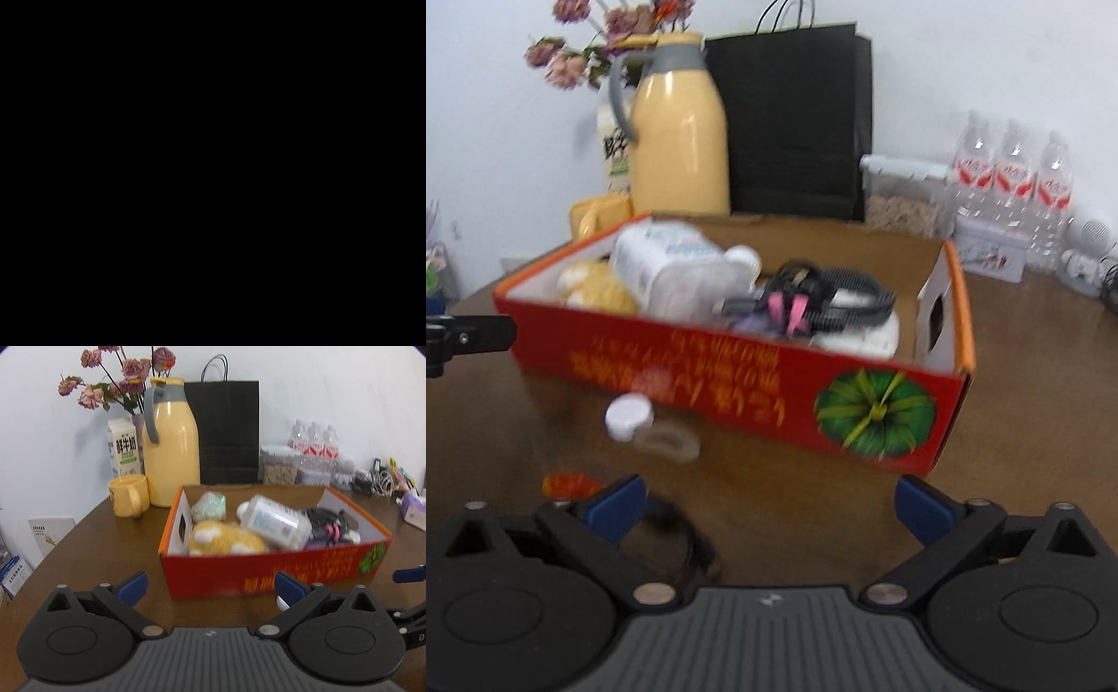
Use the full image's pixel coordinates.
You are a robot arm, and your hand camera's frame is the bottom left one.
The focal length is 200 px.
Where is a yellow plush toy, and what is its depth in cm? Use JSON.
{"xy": [223, 541], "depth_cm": 23.2}
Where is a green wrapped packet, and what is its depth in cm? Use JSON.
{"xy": [210, 507], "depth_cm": 34.8}
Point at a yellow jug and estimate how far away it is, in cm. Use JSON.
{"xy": [171, 446], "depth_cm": 40.7}
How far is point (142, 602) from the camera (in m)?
0.224
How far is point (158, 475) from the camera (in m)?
0.436
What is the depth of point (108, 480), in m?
0.707
